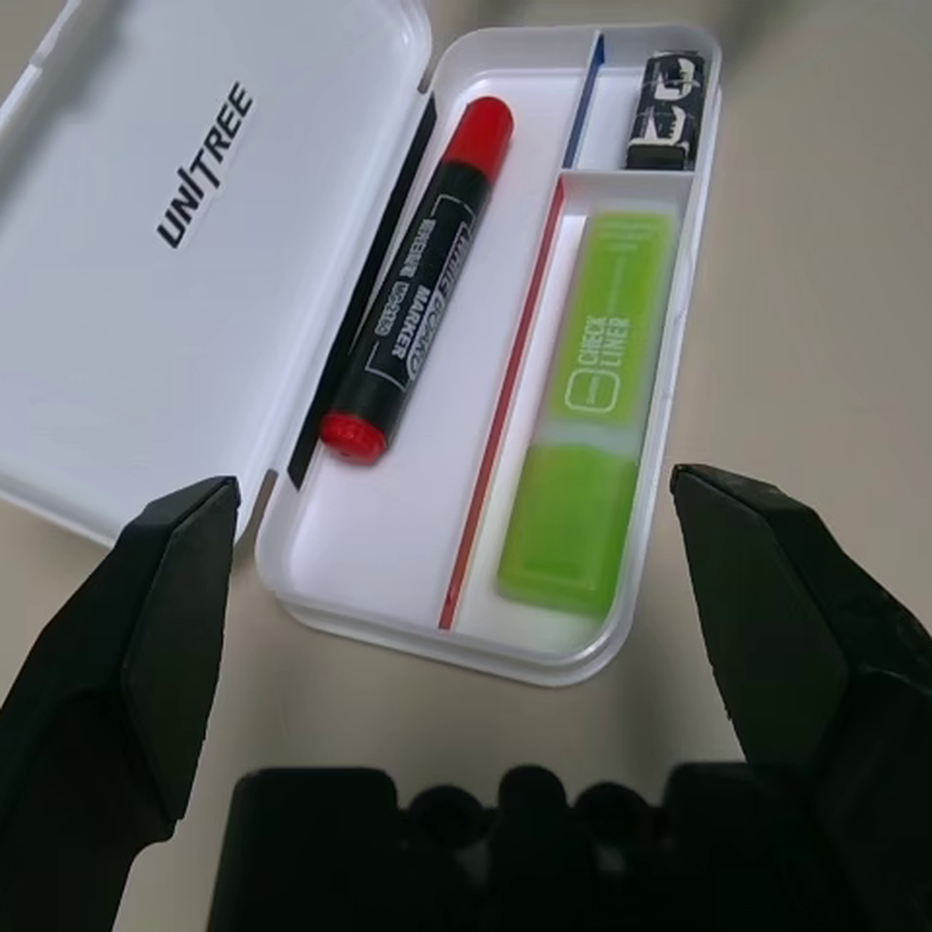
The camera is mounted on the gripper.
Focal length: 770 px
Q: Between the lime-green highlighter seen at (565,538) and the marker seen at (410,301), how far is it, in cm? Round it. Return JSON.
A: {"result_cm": 8}
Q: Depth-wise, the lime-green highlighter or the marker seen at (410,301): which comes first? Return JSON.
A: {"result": "lime-green highlighter"}
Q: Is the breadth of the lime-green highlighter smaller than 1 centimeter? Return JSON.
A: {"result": false}
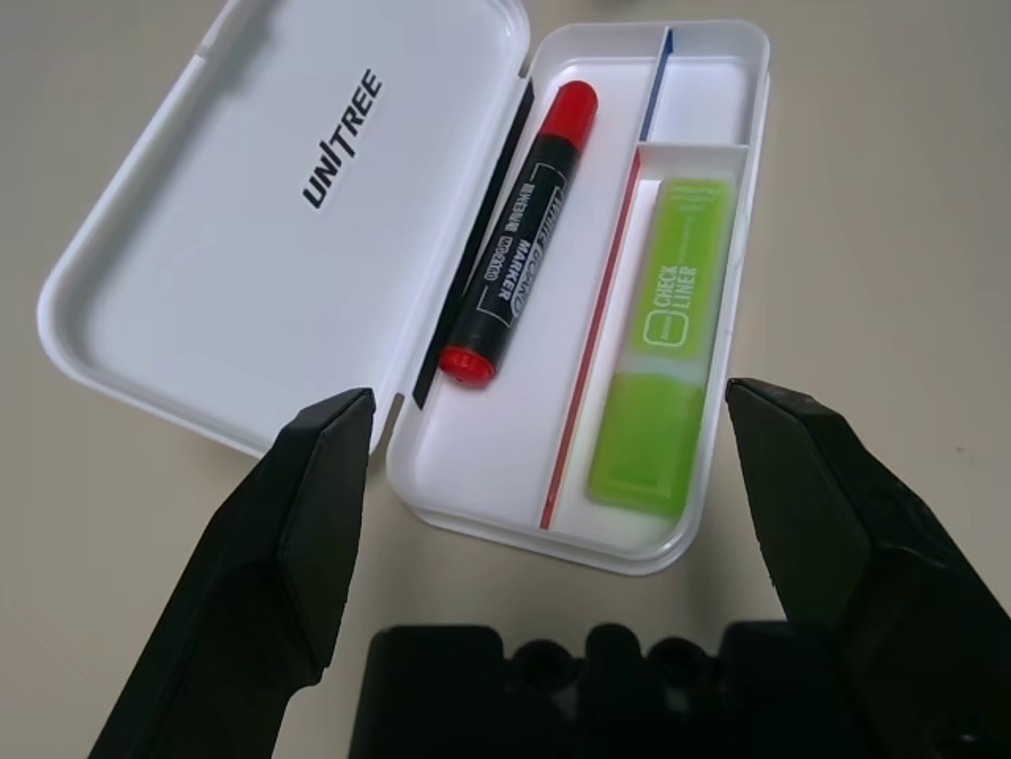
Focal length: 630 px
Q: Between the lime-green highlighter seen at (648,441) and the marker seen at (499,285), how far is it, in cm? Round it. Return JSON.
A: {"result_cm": 7}
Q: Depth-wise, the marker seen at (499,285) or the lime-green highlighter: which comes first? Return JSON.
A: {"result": "lime-green highlighter"}
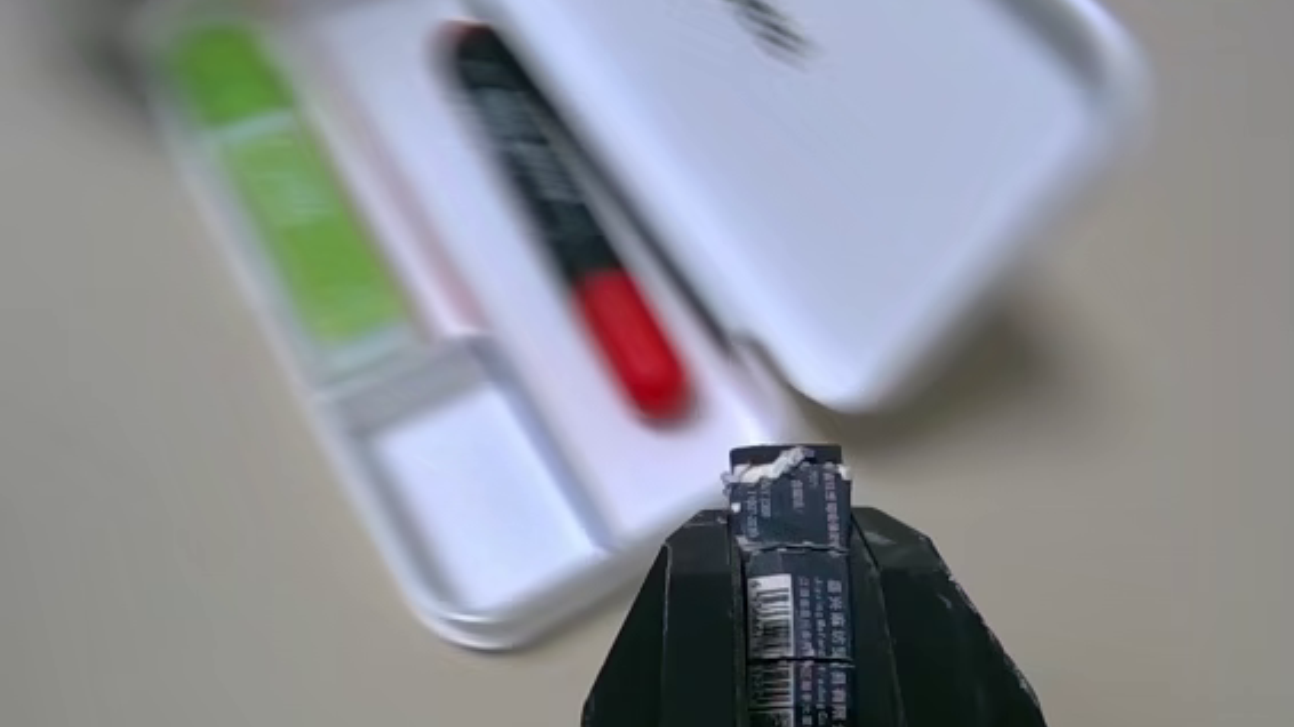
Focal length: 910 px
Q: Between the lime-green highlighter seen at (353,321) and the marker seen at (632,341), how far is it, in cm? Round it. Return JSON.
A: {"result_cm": 6}
